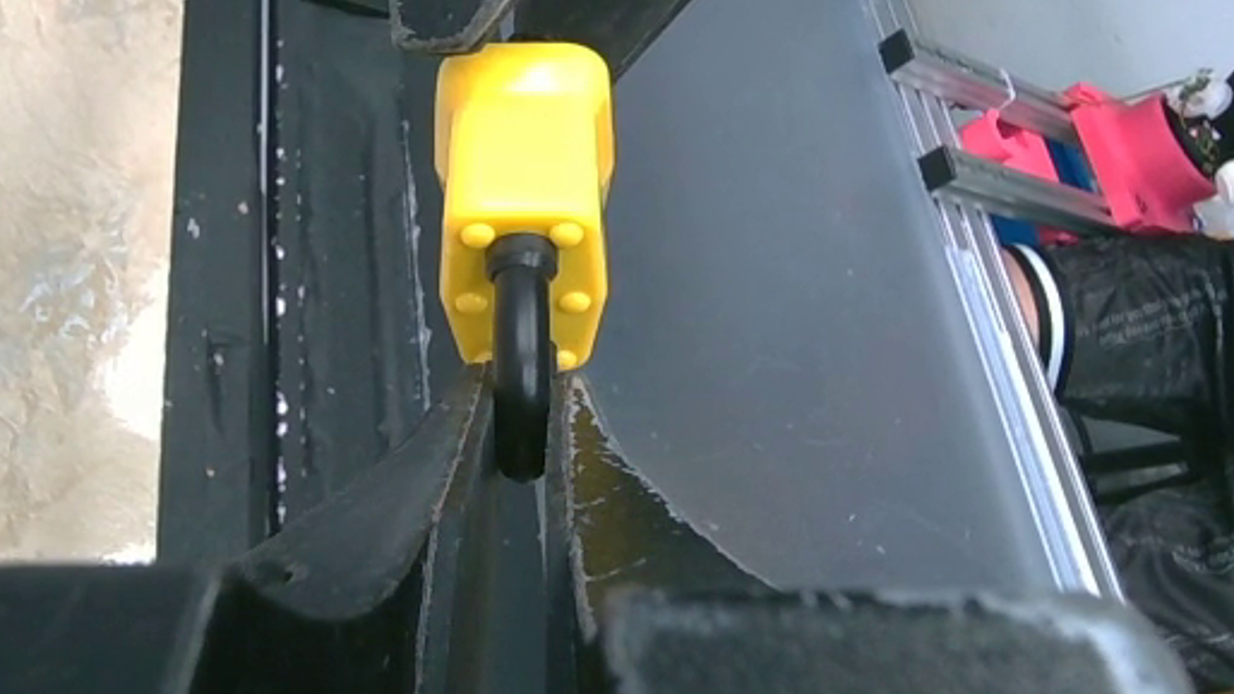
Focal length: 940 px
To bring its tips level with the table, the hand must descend 0.223 metres.
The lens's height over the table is 0.343 metres.
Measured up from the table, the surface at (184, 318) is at 0.000 metres.
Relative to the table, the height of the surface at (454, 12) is 0.253 metres.
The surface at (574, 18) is 0.231 metres above the table.
